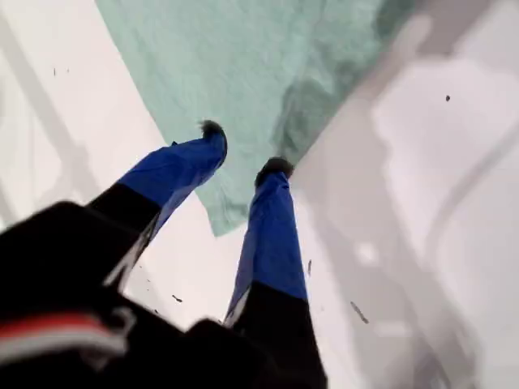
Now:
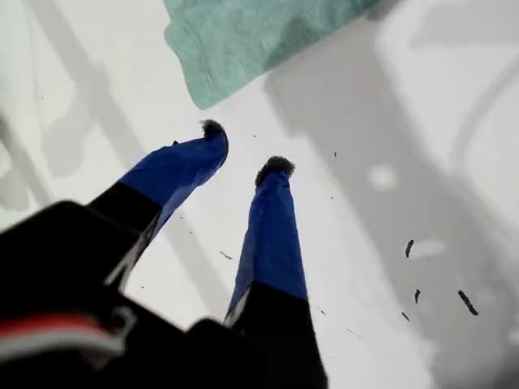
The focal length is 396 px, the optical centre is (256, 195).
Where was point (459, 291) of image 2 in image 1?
[350, 302]
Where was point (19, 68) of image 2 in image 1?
[20, 152]
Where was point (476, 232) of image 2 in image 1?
[351, 249]
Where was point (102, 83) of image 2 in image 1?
[85, 159]
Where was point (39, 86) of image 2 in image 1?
[35, 165]
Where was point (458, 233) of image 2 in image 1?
[340, 252]
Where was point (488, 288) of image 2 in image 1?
[368, 296]
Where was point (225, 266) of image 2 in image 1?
[176, 308]
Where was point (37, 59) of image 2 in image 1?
[36, 144]
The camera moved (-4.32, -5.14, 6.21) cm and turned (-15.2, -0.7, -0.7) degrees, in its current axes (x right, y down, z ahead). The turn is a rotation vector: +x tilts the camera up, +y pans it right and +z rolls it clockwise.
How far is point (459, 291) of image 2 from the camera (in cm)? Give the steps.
Same point in image 1: (350, 302)
Lens distortion: small
Corrected for the turn = (350, 302) rotated by (15.2, 0.7, 0.7) degrees = (351, 196)
Shift in x = 351 − 459 = -108 px
Pixels from centre = 351 − 256 = 95 px
Depth = (focal length × move right − pixels from centre × move ahead) ÷ shift = (396 × (-4.32) − 95 × 6.21) ÷ (-108) = (-1710.72 − 589.95) ÷ (-108) = -2300.67 ÷ (-108) = 21.3 cm
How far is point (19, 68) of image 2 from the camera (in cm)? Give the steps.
Same point in image 1: (20, 152)
Lens distortion: small
Corrected for the turn = (20, 152) rotated by (15.2, 0.7, 0.7) degrees = (12, 37)
Shift in y = 37 − 68 = -31 px
Pixels from centre = 37 − 195 = -158 px
Depth = (focal length × move down − pixels from centre × move ahead) ÷ shift = (396 × (-5.14) − (-158) × 6.21) ÷ (-31) = (-2035.44 − (-981.18)) ÷ (-31) = -1054.26 ÷ (-31) = 34.0 cm
